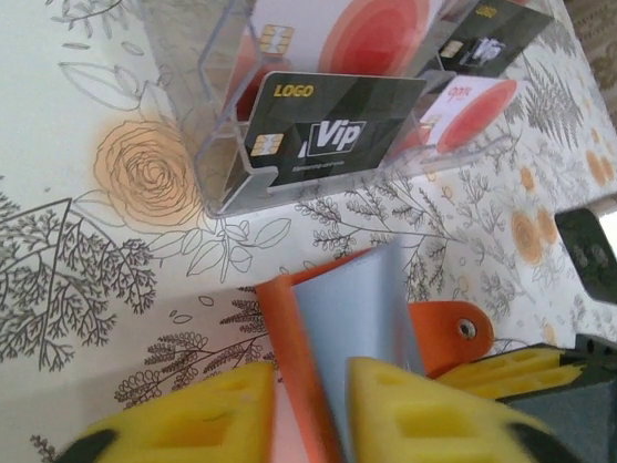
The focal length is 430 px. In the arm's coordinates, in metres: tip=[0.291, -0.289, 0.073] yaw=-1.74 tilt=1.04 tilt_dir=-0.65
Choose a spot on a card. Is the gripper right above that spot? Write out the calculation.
Card: at (318, 126)
Where the gripper would land: (200, 391)
Gap right in the picture ≈ 0.021 m
Gap up in the picture ≈ 0.088 m
Picture right, in the arm's axes = (cos(yaw), sin(yaw)) = (cos(-1.74), sin(-1.74)) = (-0.168, -0.986)
Picture up, in the arm's axes = (-sin(yaw), cos(yaw)) = (0.986, -0.168)
Move = gap right * picture right + gap up * picture up = 0.021 * (-0.168, -0.986) + 0.088 * (0.986, -0.168) = (0.083, -0.035) m
New position = tip + move = (0.291, -0.289) + (0.083, -0.035) = (0.374, -0.324) m
Length of the move = sqrt(0.083^2 + (-0.035)^2) = 0.090 m
Lined up (within 0.02 m)? 0.090 >= 0.02, so no
